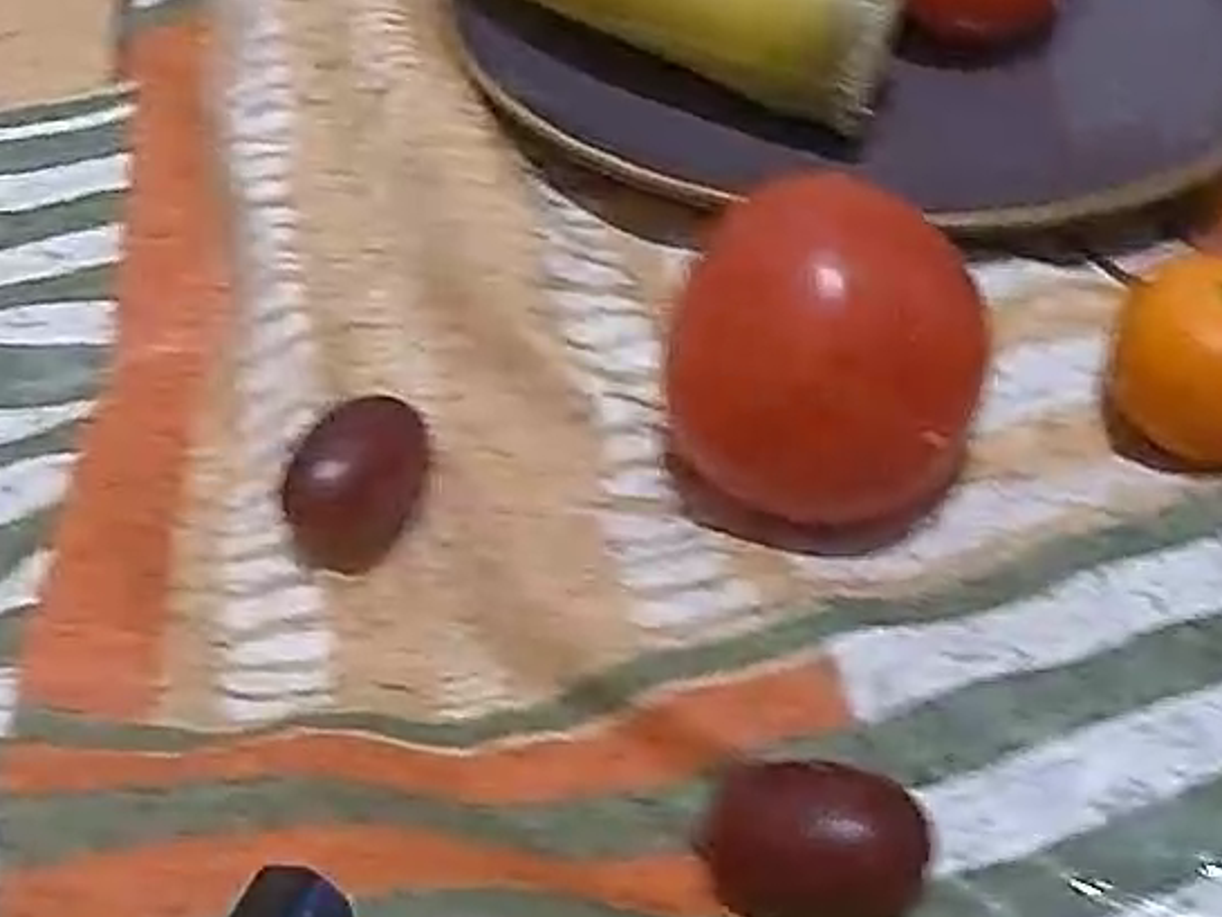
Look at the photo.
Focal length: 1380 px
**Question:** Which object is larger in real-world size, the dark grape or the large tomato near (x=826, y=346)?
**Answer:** large tomato

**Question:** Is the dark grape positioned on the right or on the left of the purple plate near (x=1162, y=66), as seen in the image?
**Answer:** left

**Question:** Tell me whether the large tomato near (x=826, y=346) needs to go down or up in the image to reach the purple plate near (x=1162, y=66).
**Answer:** up

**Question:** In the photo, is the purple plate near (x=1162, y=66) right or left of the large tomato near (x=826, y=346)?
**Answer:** right

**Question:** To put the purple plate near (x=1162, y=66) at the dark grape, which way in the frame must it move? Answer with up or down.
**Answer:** down

